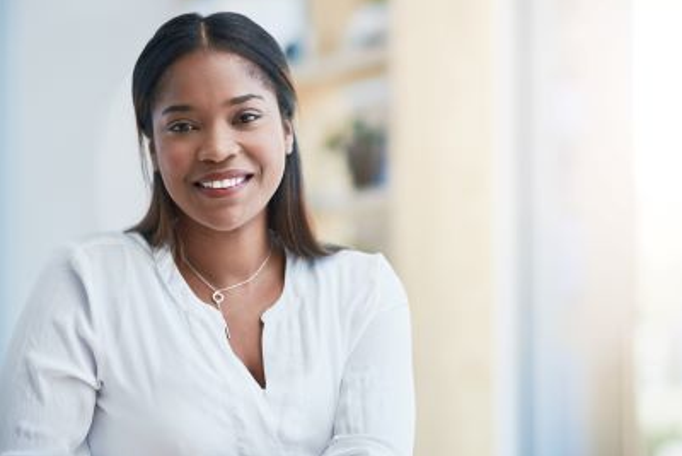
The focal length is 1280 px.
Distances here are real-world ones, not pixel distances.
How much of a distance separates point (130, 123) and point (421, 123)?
5.08 ft

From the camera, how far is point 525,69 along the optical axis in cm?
303

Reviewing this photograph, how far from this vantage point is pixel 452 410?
9.94 feet

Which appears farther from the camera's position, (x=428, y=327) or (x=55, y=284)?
(x=428, y=327)

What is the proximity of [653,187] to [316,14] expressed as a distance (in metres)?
1.22

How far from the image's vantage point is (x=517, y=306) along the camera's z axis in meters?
3.02

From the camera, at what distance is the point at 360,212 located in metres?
3.44

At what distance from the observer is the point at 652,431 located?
2.71 m

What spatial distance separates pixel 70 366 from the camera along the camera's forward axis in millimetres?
1342

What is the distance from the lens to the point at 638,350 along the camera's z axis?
2.76 meters

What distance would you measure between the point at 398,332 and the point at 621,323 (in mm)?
1397

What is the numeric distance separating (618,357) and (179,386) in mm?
1622

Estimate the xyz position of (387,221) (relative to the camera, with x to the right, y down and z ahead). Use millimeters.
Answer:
(123, -18, 3357)

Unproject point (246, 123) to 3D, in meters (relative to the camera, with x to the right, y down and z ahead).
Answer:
(-0.11, -0.12, 1.48)

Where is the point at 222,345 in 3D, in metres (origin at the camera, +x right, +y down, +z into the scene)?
(-0.13, 0.13, 1.40)

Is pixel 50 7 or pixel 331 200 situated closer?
pixel 331 200

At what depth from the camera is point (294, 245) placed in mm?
1574

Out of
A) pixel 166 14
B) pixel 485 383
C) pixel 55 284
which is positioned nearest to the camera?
pixel 55 284

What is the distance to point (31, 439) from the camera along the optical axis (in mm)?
1290

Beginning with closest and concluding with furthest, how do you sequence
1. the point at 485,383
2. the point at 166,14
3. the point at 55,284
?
the point at 55,284, the point at 485,383, the point at 166,14

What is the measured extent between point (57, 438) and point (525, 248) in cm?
186

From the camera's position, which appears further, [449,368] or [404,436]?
[449,368]

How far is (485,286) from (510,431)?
34cm
